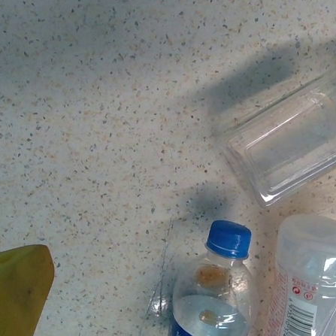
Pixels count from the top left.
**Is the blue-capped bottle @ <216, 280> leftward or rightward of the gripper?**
right

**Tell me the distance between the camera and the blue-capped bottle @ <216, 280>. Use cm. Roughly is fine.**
about 22 cm

